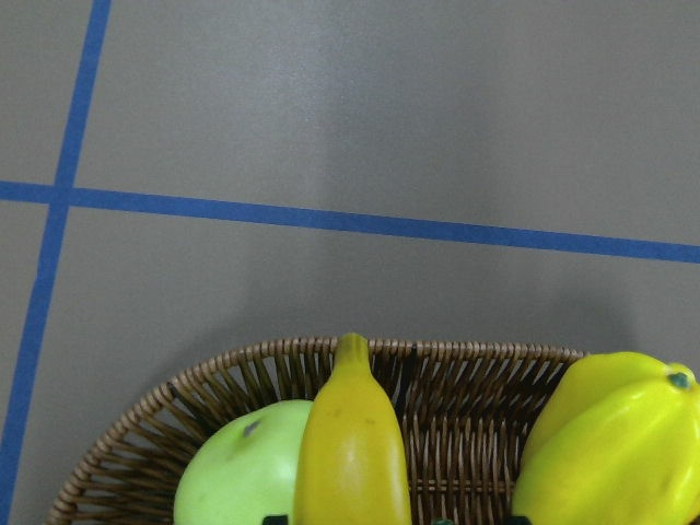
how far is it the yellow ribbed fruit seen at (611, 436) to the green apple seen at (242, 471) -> about 13.2 centimetres
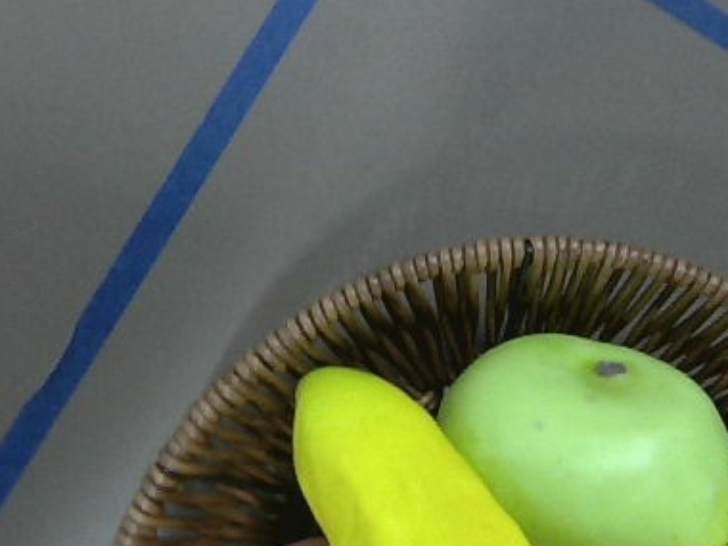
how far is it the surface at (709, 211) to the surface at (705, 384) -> about 5.5 centimetres
